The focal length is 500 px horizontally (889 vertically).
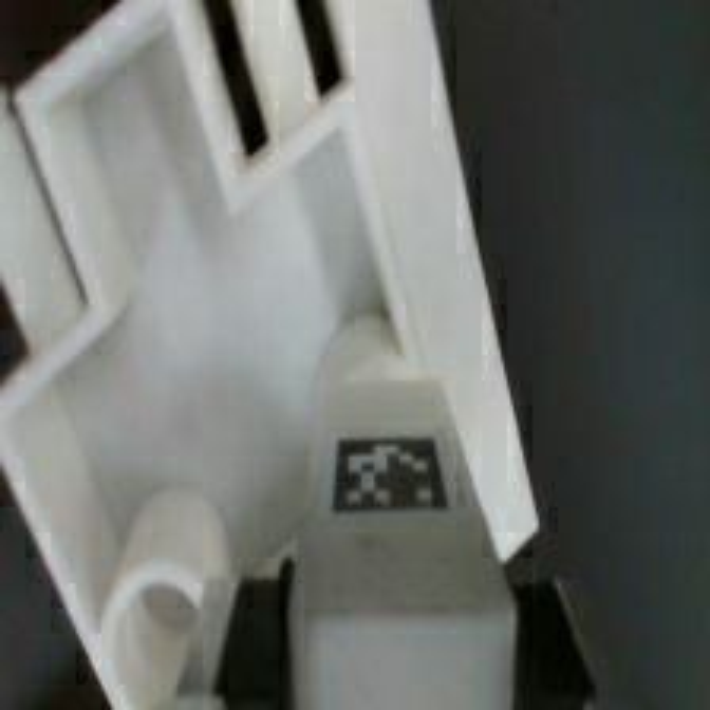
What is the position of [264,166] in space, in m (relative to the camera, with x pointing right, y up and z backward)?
(-0.024, 0.026, -0.126)

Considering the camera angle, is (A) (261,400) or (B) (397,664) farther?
(A) (261,400)

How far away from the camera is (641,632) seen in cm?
20.1

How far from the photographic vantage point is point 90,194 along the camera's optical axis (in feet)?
0.425

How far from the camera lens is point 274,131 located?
0.134 meters

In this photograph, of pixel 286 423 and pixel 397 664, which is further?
pixel 286 423

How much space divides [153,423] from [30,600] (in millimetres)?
53

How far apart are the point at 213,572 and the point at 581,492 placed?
13.1 centimetres

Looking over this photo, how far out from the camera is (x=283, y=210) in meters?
0.151

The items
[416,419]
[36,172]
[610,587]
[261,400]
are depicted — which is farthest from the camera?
[610,587]

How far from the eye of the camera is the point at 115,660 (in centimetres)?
14.0

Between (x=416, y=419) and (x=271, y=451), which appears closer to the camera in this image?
(x=416, y=419)

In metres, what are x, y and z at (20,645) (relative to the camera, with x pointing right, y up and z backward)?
(-0.110, -0.054, -0.163)

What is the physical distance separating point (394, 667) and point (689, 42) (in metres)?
0.162

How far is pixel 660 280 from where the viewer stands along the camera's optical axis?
176 millimetres

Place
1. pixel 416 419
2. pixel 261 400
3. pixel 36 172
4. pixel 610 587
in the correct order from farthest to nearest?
1. pixel 610 587
2. pixel 261 400
3. pixel 36 172
4. pixel 416 419

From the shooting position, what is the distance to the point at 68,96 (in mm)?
124

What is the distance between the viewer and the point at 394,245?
13.1 centimetres

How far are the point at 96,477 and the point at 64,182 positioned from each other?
5.9 cm

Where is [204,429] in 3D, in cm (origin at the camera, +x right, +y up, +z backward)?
(-4.9, -1.4, -15.9)

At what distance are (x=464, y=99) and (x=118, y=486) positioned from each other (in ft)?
0.418

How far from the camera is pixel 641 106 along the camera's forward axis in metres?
0.165

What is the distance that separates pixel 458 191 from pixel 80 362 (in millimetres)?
113
